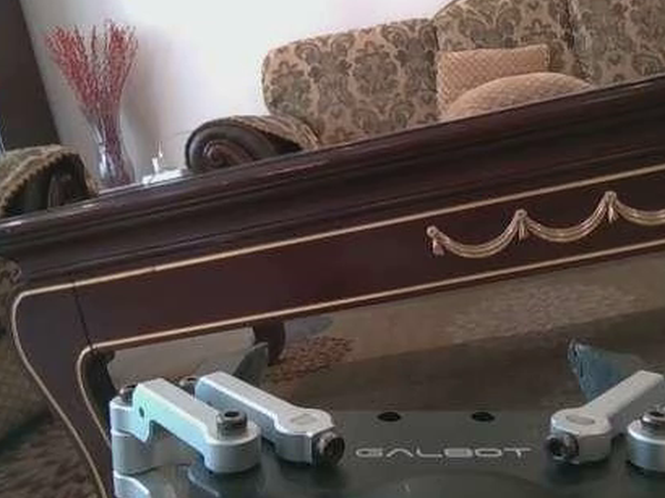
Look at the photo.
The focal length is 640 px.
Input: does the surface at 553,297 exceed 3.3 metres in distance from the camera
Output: nope
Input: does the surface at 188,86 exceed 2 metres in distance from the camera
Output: yep
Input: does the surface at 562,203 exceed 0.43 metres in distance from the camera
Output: yep
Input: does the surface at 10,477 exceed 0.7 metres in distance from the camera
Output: yep
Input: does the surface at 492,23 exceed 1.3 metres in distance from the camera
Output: yep
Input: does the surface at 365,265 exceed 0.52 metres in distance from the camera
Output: yep
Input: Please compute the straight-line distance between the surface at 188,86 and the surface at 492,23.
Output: Looks like 1.47 metres.
